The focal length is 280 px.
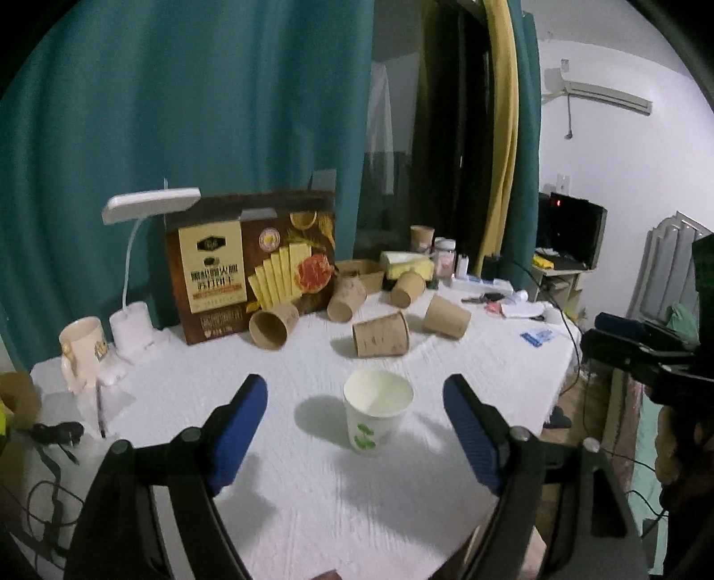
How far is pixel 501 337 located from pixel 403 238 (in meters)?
1.028

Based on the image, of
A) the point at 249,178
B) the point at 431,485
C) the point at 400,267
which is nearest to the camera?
the point at 431,485

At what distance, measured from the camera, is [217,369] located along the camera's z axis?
1.294 ft

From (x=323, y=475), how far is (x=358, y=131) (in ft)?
2.124

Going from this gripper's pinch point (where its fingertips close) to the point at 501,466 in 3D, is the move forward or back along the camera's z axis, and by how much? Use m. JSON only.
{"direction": "back", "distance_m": 0.069}

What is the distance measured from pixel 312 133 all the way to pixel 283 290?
360mm

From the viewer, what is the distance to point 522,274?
108.5cm

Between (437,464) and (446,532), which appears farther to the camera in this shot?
(437,464)

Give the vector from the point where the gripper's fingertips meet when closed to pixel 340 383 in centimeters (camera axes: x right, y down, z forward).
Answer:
(-1.9, 8.1, 26.2)

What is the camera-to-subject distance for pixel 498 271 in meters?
1.178

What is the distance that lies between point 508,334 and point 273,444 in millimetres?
503

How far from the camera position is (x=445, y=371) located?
16.64 inches

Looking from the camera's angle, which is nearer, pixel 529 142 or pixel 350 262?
pixel 350 262

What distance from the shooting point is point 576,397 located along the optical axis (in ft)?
3.974

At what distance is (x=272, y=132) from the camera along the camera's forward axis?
1.663 feet

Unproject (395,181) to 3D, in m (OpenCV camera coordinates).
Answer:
(0.230, -0.685, 1.401)

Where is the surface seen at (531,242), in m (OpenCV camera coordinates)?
(0.802, -0.280, 1.027)

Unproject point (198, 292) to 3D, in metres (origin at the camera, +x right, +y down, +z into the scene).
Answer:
(-0.268, -0.023, 0.422)

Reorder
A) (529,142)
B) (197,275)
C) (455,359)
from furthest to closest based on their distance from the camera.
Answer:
(529,142) → (455,359) → (197,275)

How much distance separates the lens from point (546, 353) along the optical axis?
461mm

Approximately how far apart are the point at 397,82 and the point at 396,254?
1230 millimetres

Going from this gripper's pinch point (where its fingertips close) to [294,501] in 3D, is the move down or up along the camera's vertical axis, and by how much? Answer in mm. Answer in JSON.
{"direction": "down", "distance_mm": 161}

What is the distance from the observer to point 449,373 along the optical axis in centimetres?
41.8

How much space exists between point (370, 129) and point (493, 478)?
5.606 feet

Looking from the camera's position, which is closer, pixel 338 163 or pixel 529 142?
pixel 338 163

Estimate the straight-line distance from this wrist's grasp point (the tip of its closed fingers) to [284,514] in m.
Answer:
0.195

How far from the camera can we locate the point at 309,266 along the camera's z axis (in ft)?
1.775
